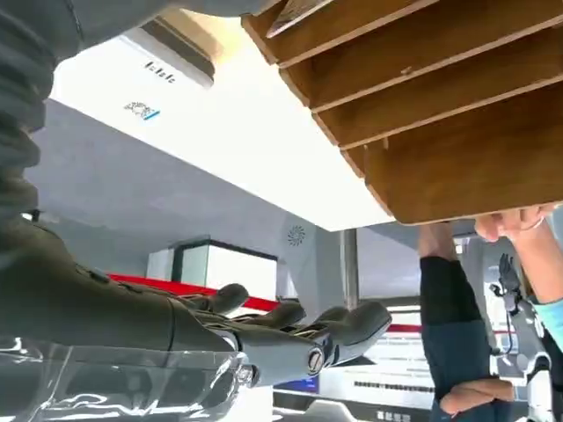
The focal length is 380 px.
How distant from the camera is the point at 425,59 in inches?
5.72

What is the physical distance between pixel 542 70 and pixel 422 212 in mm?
85

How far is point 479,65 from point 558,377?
6.140ft

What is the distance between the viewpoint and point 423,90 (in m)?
0.167

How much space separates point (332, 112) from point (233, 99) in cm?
16.9

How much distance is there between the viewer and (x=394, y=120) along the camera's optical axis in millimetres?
170

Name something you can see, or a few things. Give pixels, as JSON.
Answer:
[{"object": "rack", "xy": [483, 114]}]

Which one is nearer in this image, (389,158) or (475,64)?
(475,64)

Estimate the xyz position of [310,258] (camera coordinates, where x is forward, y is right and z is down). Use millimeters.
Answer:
(1540, 117, 191)

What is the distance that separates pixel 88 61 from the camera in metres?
0.256

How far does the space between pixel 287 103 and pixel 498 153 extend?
192 millimetres

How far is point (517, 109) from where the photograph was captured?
0.191 metres

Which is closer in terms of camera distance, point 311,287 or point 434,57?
point 434,57

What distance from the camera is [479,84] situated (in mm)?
153

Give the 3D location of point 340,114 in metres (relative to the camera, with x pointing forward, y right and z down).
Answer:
(0.188, 0.030, -0.048)

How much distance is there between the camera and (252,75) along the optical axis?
305 millimetres

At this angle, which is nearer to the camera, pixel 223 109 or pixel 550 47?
pixel 550 47

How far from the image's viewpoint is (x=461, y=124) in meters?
0.206
